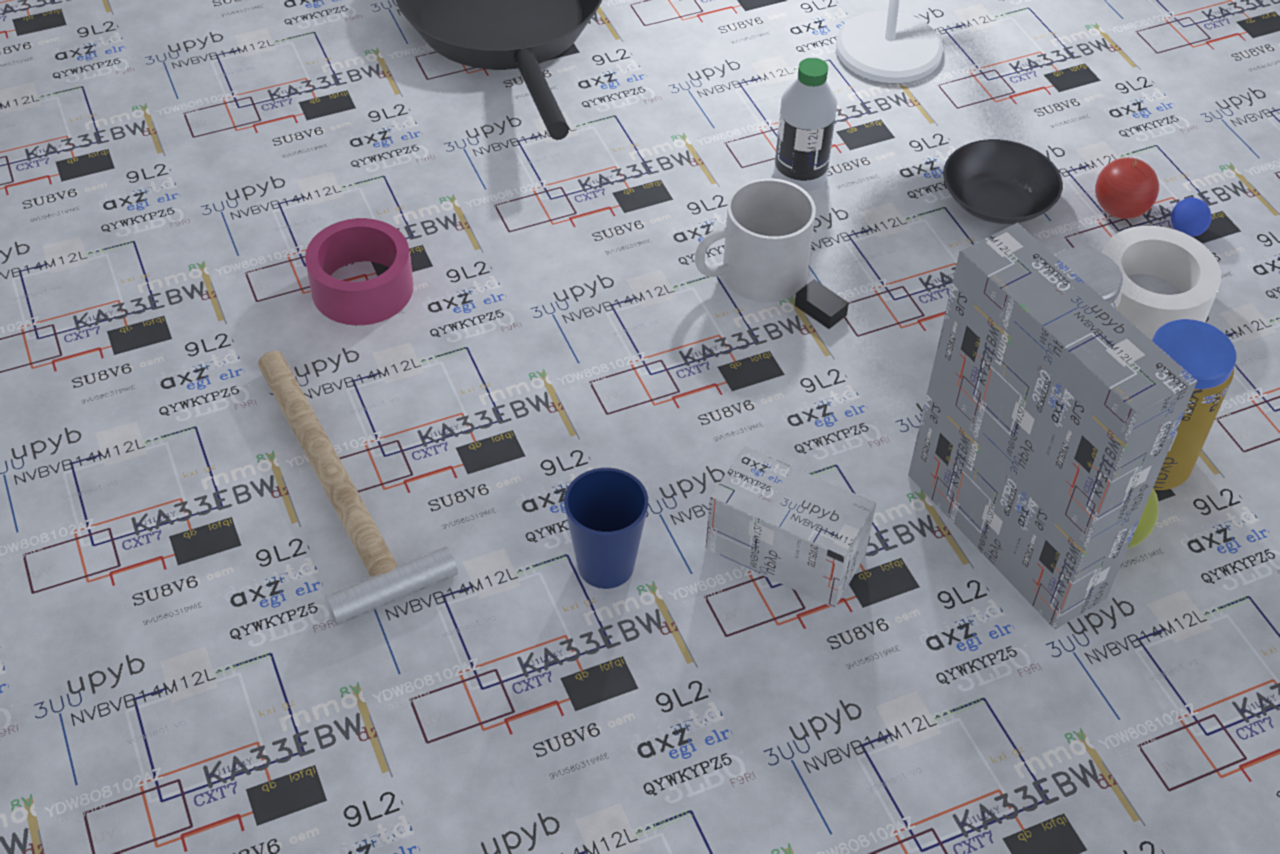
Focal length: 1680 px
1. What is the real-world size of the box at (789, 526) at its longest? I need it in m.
0.14
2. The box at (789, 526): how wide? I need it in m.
0.10
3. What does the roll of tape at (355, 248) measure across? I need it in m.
0.10
